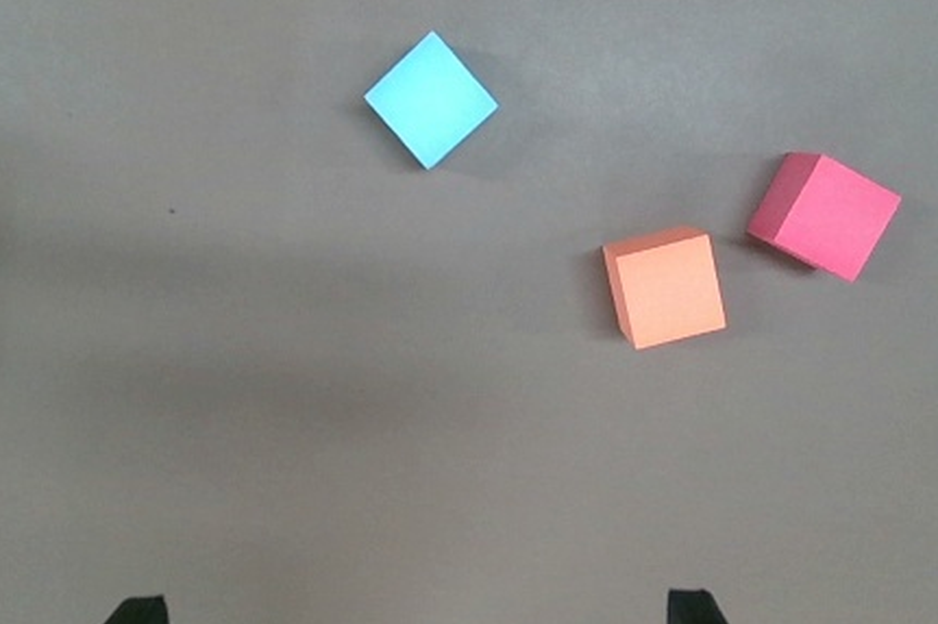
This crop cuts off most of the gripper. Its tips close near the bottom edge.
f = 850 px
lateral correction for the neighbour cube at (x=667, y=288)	Right.
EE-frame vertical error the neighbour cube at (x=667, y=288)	Up: 2.5 centimetres.
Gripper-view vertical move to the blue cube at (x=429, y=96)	Up.
